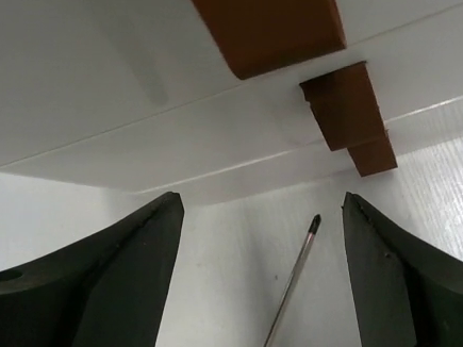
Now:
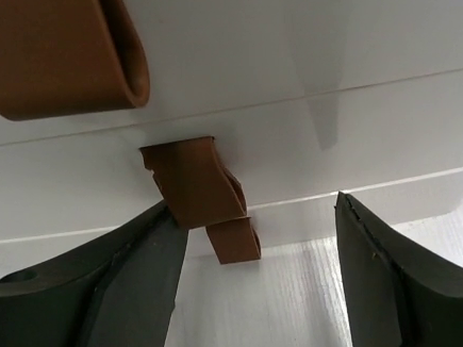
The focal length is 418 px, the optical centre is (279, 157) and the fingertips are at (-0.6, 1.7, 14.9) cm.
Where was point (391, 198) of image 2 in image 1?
out of view
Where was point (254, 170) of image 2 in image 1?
[392, 83]
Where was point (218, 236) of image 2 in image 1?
[358, 151]
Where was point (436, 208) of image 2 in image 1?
out of view
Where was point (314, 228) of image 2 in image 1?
[445, 131]
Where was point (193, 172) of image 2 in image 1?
[343, 95]
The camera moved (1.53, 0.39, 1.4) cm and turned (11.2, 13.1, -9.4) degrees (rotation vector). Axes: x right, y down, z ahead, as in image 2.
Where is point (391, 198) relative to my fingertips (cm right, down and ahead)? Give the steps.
Same point in image 1: out of view, so can't triangulate
Depth by eye ≈ 19.0 cm
Right of the camera = (x − centre x) × depth / focal length = (391 − 279) × 19.0 / 418 = 5.1 cm
Down from the camera = (y − centre y) × depth / focal length = (198 − 157) × 19.0 / 418 = 1.9 cm
Offset = (right, down, depth) − fingertips = (5.1, 1.9, 19.0) − (-0.6, 1.7, 14.9) = (5.7, 0.2, 4.1) cm
Would closing now pinch that exact spot? no
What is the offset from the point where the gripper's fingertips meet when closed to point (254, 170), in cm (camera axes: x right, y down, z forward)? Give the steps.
Same point in image 1: (392, 83)
Lens distortion: small
Corrected for the turn = (392, 83) rotated by (-11.2, -13.1, 9.4) degrees = (297, 177)
Shift in x = 297 − 254 = 43 px
Pixels from centre = 297 − 279 = 18 px
Depth = (focal length × move right − pixels from centre × move ahead) / shift = (418 × 1.53 − 18 × 1.4) / 43 = (639.54 − 25.2) / 43 = 614.34 / 43 = 14.3 cm
Right of the camera = (x − centre x) × depth / focal length = (254 − 279) × 14.3 / 418 = -0.9 cm
Down from the camera = (y − centre y) × depth / focal length = (170 − 157) × 14.3 / 418 = 0.4 cm
Offset = (right, down, depth) − fingertips = (-0.9, 0.4, 14.3) − (-0.6, 1.7, 14.9) = (-0.3, -1.3, -0.6) cm
Would closing now pinch that exact spot? maybe
